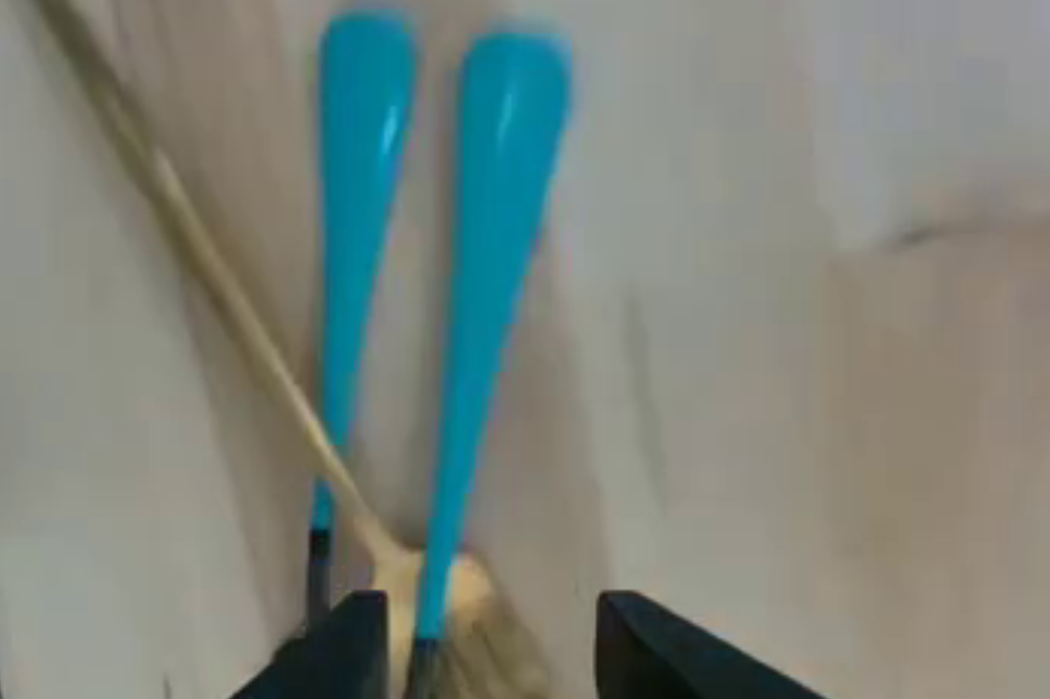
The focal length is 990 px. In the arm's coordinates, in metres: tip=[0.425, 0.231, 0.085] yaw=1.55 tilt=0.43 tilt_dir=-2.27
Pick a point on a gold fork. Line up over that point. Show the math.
Gold fork: at (497, 688)
Where the gripper would land: (624, 542)
Offset right in the picture ≈ -0.023 m
Offset up in the picture ≈ -0.029 m
Picture right, in the arm's axes = (cos(yaw), sin(yaw)) = (cos(1.55), sin(1.55)) = (0.021, 1.000)
Picture up, in the arm's axes = (-sin(yaw), cos(yaw)) = (-1.000, 0.021)
Move = offset right * picture right + offset up * picture up = -0.023 * (0.021, 1.000) + (-0.029) * (-1.000, 0.021) = (0.029, -0.024) m
New position = tip + move = (0.425, 0.231) + (0.029, -0.024) = (0.454, 0.207) m
Length of the move = sqrt(0.029^2 + (-0.024)^2) = 0.038 m
Lined up before the move (within 0.02 m)? 0.038 >= 0.02, so no
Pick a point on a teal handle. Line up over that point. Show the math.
Teal handle: at (370, 59)
Where the gripper would land: (624, 542)
Offset right in the picture ≈ -0.047 m
Offset up in the picture ≈ 0.088 m
Picture right, in the arm's axes = (cos(yaw), sin(yaw)) = (cos(1.55), sin(1.55)) = (0.021, 1.000)
Picture up, in the arm's axes = (-sin(yaw), cos(yaw)) = (-1.000, 0.021)
Move = offset right * picture right + offset up * picture up = -0.047 * (0.021, 1.000) + 0.088 * (-1.000, 0.021) = (-0.089, -0.045) m
New position = tip + move = (0.425, 0.231) + (-0.089, -0.045) = (0.336, 0.186) m
Length of the move = sqrt((-0.089)^2 + (-0.045)^2) = 0.100 m
Lined up before the move (within 0.02 m)? 0.100 >= 0.02, so no
